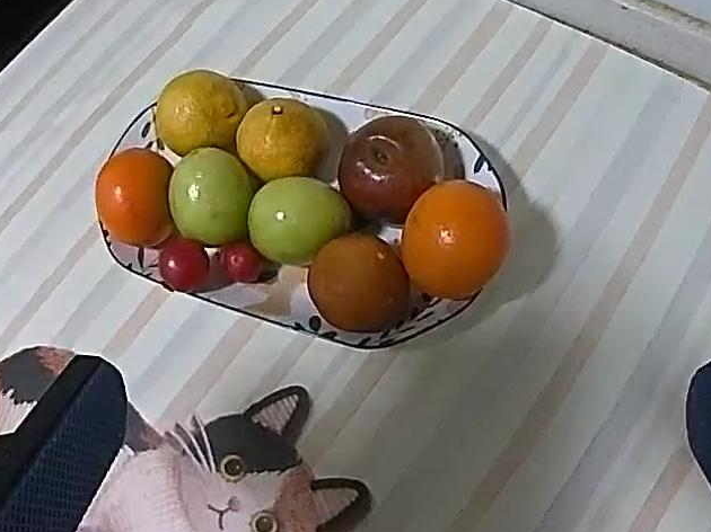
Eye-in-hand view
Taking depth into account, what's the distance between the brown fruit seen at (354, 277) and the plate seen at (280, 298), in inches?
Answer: 2.8 in
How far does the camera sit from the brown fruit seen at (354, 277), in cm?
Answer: 36.5 cm
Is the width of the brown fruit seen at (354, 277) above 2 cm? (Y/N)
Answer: Y
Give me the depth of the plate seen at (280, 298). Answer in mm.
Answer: 413 mm
